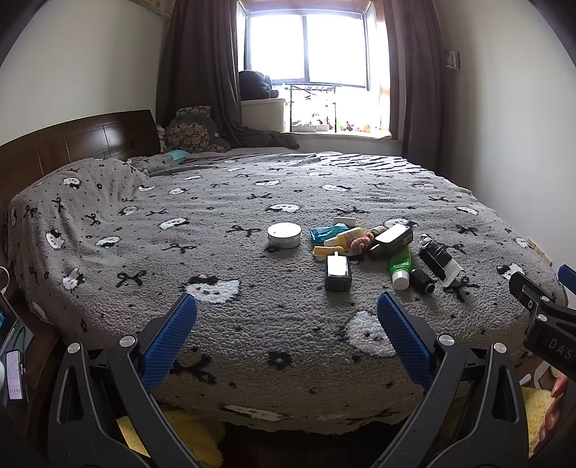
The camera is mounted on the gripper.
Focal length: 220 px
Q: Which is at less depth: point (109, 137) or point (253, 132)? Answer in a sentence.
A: It looks like point (109, 137) is nearer.
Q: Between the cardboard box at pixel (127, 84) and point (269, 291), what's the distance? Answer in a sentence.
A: I can't spot any cardboard box.
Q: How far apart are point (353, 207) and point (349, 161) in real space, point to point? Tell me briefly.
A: Somewhere around 72.5 cm.
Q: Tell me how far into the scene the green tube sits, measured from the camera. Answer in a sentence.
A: The green tube sits about 34.0 cm away.
